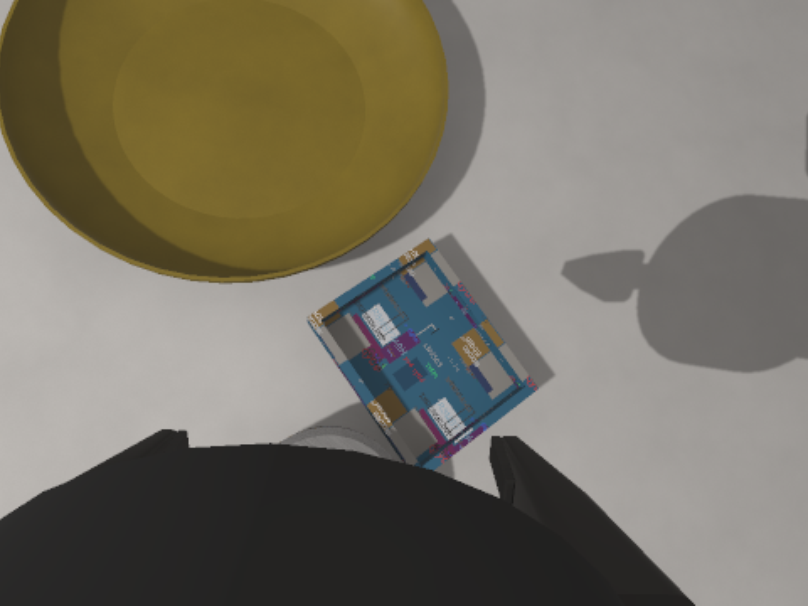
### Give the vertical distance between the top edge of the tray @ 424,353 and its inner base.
0.013 meters.

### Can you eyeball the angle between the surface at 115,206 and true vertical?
68°.

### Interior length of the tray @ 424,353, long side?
0.096 meters.

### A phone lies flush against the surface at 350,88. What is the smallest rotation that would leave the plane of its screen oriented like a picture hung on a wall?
90°.

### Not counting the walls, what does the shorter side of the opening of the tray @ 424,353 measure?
0.074 meters.

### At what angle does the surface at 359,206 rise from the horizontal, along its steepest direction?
23°.

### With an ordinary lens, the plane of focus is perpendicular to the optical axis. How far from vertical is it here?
75°.

